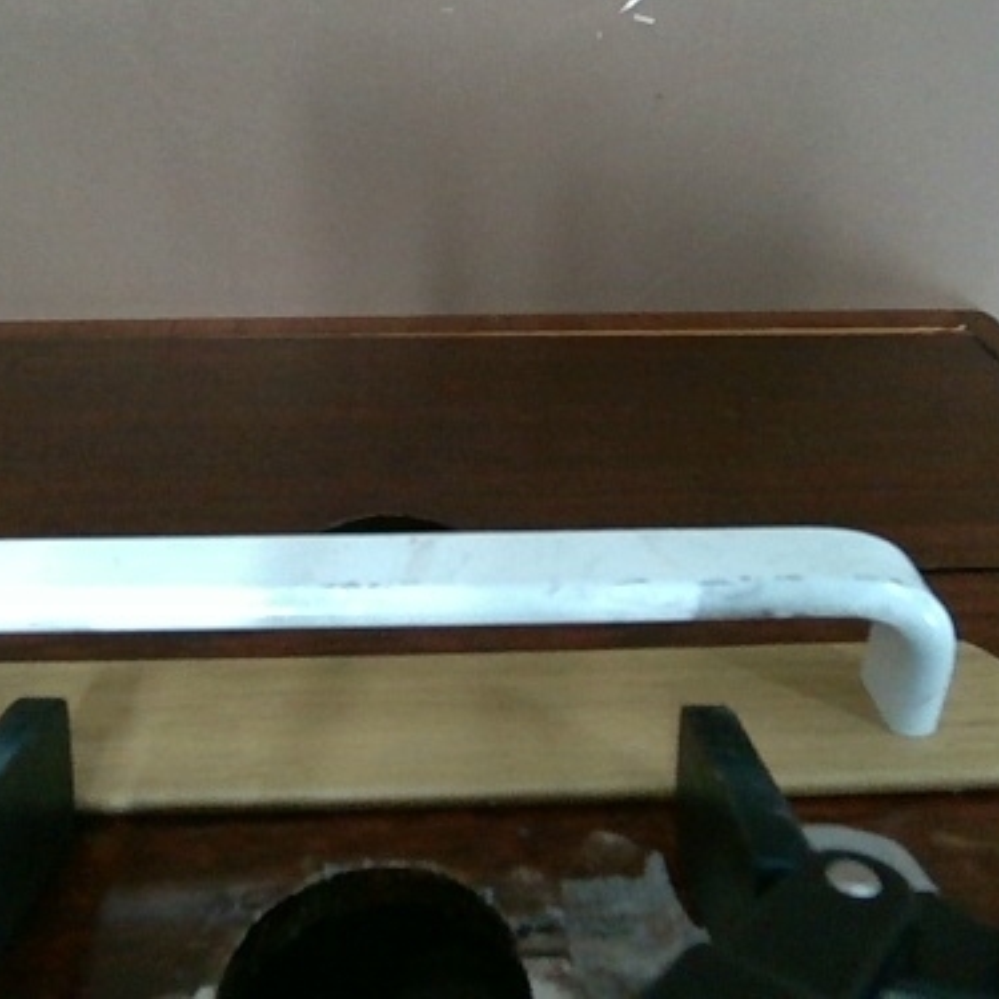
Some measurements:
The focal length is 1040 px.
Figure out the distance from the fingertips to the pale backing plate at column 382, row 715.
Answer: 7 mm
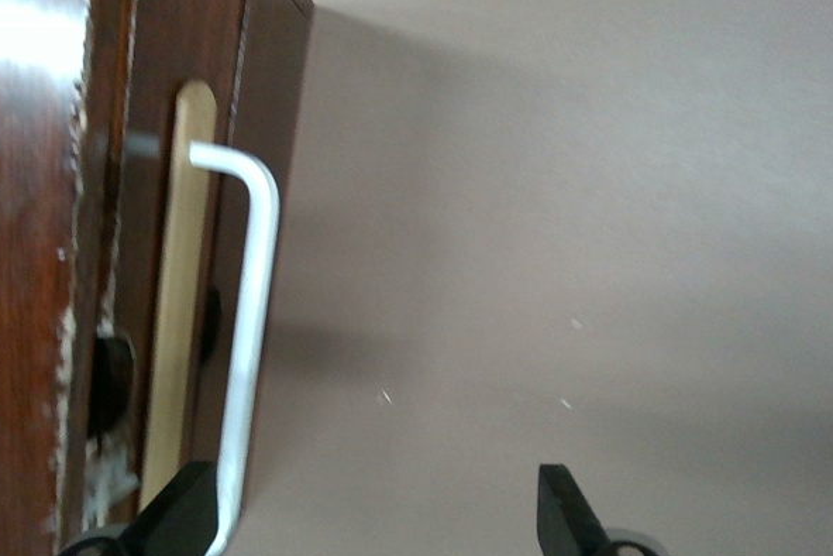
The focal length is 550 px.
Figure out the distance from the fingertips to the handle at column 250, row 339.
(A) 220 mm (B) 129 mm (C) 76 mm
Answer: C
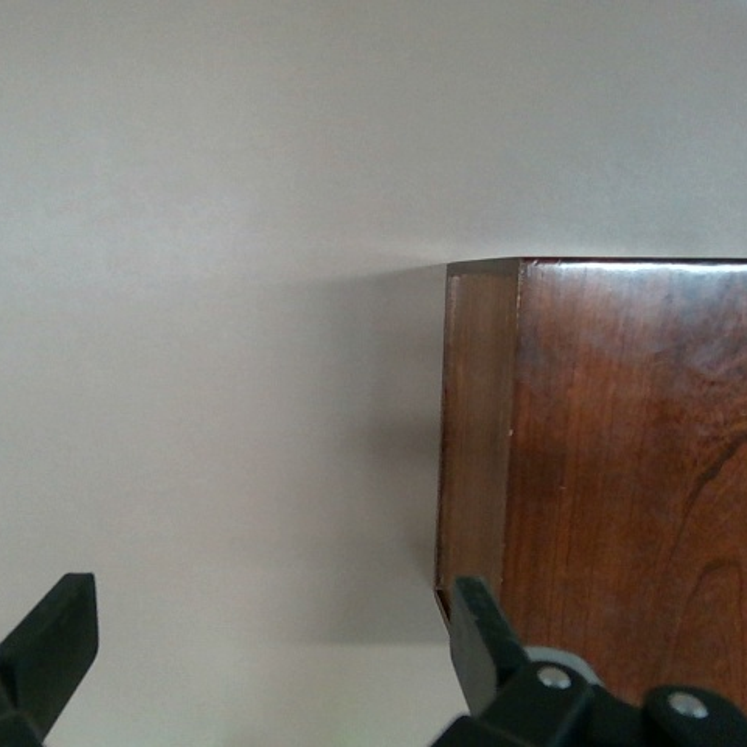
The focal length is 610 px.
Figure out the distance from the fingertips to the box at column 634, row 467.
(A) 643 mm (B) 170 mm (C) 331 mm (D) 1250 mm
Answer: C
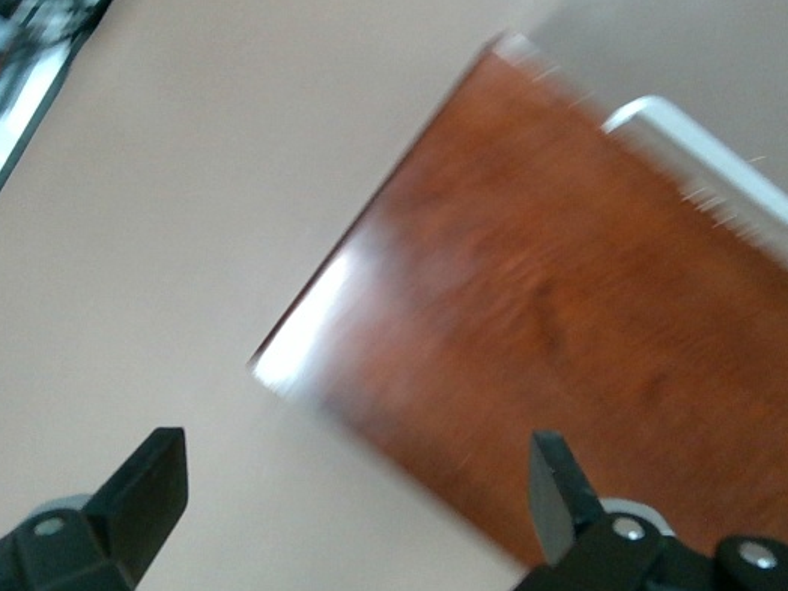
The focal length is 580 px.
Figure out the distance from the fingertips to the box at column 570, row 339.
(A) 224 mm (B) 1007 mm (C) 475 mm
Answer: A
